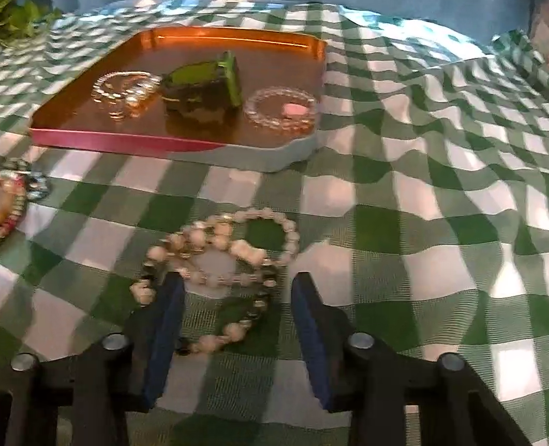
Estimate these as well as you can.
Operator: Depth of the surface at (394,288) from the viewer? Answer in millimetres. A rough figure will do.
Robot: Its depth is about 136 mm.
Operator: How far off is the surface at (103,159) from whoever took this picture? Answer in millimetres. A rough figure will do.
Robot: About 196 mm from the camera.
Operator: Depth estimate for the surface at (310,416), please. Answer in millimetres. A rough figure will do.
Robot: Depth: 100 mm.
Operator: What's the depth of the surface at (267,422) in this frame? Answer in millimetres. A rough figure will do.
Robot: 98 mm from the camera.
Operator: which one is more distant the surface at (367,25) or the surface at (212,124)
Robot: The surface at (367,25) is deeper.
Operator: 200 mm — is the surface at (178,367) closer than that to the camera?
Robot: yes
